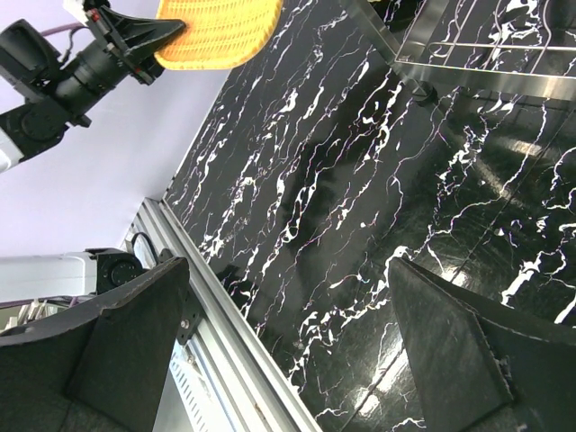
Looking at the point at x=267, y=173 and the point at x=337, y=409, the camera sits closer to the point at x=337, y=409.
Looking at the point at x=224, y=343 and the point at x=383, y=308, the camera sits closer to the point at x=383, y=308.
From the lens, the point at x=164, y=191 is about eighty-five centimetres away.
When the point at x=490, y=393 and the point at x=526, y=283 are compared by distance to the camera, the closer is the point at x=490, y=393.
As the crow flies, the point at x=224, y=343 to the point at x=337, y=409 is twenty centimetres.
